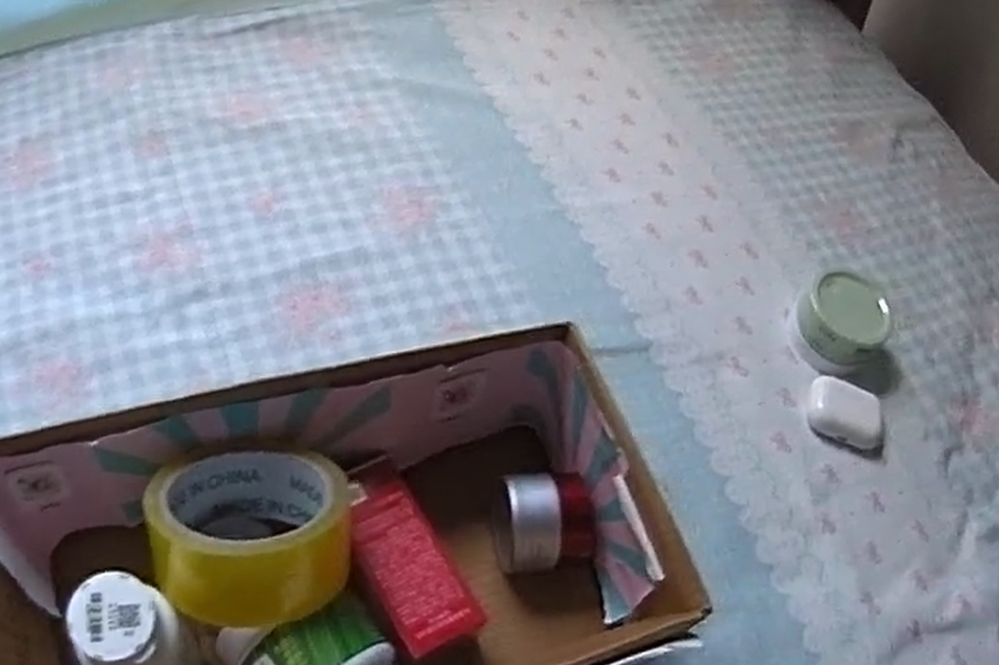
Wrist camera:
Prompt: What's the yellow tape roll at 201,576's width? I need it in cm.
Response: 8.8cm

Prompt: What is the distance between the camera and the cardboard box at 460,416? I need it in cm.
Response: 46.1cm

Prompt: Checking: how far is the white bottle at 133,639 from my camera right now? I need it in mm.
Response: 311mm

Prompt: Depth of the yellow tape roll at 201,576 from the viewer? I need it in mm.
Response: 345mm

